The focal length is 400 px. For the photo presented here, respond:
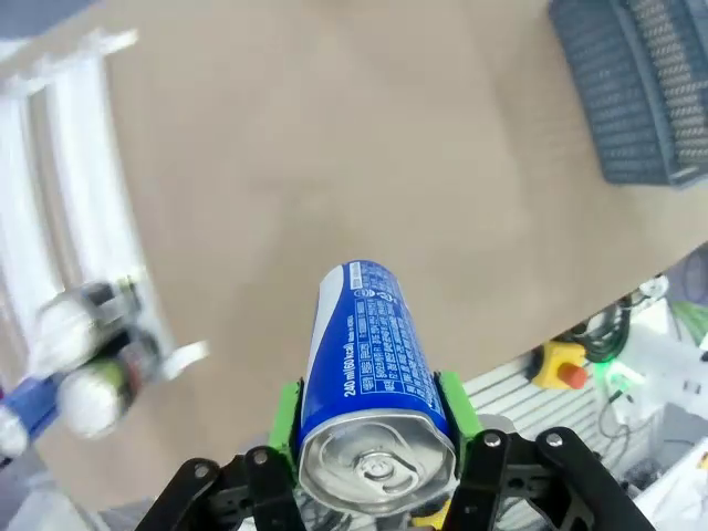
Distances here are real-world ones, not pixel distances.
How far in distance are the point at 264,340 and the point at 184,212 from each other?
0.159 meters

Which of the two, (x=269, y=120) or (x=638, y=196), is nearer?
(x=269, y=120)

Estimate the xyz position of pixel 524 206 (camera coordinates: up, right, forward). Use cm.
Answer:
(9.7, 19.8, 45.4)

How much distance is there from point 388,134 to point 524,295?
0.835ft

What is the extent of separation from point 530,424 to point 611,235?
378 mm

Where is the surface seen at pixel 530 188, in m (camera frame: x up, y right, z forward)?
(0.119, 0.207, 0.452)

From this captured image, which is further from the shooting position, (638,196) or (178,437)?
(638,196)

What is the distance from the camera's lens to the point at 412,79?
40.6 cm

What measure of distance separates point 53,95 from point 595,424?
1056 mm

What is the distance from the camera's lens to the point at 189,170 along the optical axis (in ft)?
1.231

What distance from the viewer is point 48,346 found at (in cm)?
23.4

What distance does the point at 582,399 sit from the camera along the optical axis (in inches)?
27.07

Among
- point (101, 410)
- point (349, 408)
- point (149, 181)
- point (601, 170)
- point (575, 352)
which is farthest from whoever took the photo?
point (575, 352)

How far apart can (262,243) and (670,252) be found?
0.625 meters

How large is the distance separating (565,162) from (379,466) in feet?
1.584

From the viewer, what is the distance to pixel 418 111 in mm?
413

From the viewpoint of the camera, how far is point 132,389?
289mm

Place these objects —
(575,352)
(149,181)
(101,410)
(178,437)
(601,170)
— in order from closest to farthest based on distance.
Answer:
(101,410)
(149,181)
(178,437)
(601,170)
(575,352)

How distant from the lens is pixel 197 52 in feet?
1.170

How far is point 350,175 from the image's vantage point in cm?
40.9

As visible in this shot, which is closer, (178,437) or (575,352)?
(178,437)

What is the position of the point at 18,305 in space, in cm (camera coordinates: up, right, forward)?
(-2.4, -40.3, 34.5)

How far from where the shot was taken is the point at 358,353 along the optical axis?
13.1cm
